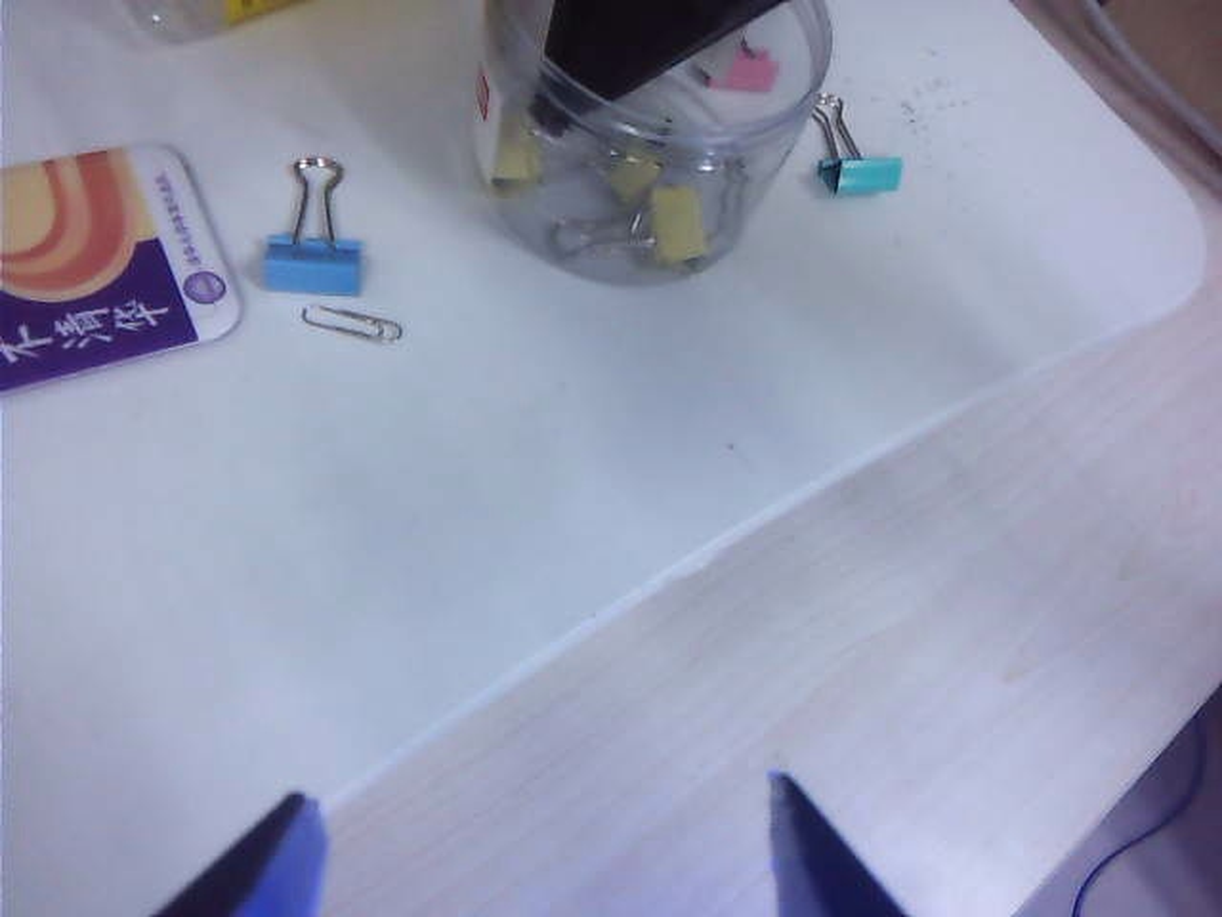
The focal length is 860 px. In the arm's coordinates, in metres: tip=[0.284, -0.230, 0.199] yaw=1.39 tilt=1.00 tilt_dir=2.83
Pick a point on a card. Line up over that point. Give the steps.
Card: pixel (96, 258)
Going straight down, the gripper lands at: (458, 876)
Offset right in the picture: about -0.118 m
Offset up in the picture: about 0.147 m
Picture right, in the arm's axes = (cos(yaw), sin(yaw)) = (cos(1.39), sin(1.39)) = (0.180, 0.984)
Picture up, in the arm's axes = (-sin(yaw), cos(yaw)) = (-0.984, 0.180)
Move = offset right * picture right + offset up * picture up = -0.118 * (0.180, 0.984) + 0.147 * (-0.984, 0.180) = (-0.166, -0.090) m
Goal = tip + move = (0.284, -0.230) + (-0.166, -0.090) = (0.118, -0.320) m
Length of the move = sqrt((-0.166)^2 + (-0.090)^2) = 0.189 m
Lined up to begin with (within 0.02 m)? 0.189 >= 0.02, so no
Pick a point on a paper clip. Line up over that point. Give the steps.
Paper clip: pixel (354, 321)
Going straight down, the gripper lands at: (458, 876)
Offset right in the picture: about -0.049 m
Offset up in the picture: about 0.142 m
Picture right, in the arm's axes = (cos(yaw), sin(yaw)) = (cos(1.39), sin(1.39)) = (0.180, 0.984)
Picture up, in the arm's axes = (-sin(yaw), cos(yaw)) = (-0.984, 0.180)
Move = offset right * picture right + offset up * picture up = -0.049 * (0.180, 0.984) + 0.142 * (-0.984, 0.180) = (-0.149, -0.023) m
Goal = tip + move = (0.284, -0.230) + (-0.149, -0.023) = (0.135, -0.253) m
Length of the move = sqrt((-0.149)^2 + (-0.023)^2) = 0.151 m
Lined up to begin with (within 0.02 m)? 0.151 >= 0.02, so no
